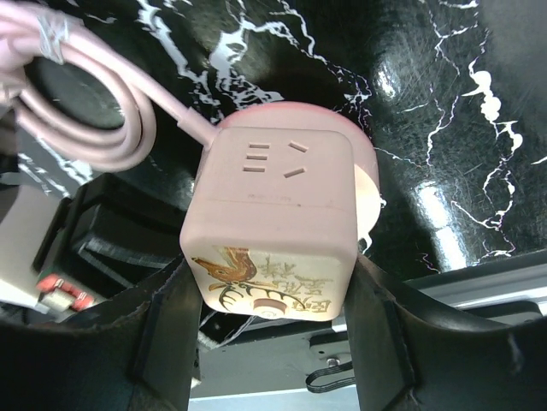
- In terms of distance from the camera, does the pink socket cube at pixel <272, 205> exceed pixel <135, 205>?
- no
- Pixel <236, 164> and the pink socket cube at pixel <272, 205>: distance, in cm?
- 2.4 centimeters
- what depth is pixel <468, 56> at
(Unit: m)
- 0.153 meters
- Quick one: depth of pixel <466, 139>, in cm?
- 18.0 centimeters
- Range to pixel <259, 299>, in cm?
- 13.1 centimeters
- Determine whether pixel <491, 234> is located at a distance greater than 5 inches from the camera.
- yes
